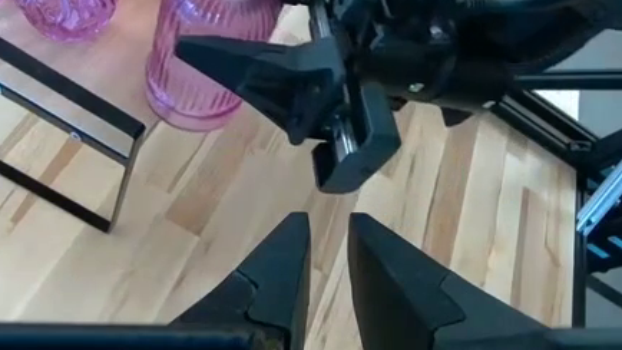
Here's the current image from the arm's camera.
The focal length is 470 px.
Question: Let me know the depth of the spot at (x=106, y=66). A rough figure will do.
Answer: The camera is 30 centimeters from the spot at (x=106, y=66).

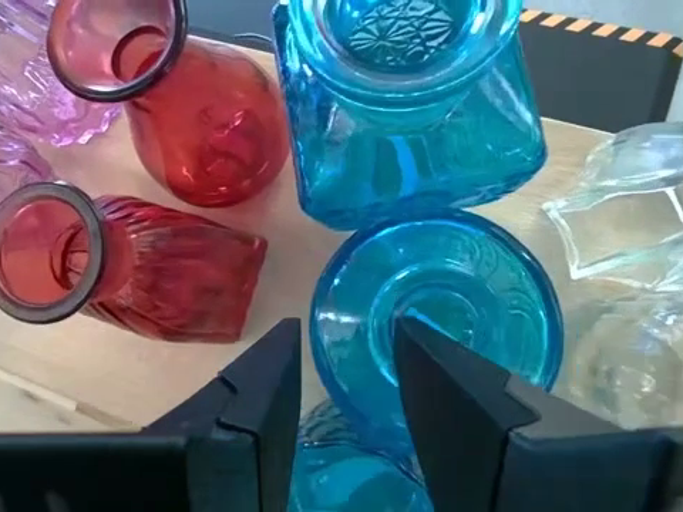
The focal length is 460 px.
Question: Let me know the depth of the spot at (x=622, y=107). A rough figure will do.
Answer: The camera is 118 centimeters from the spot at (x=622, y=107).

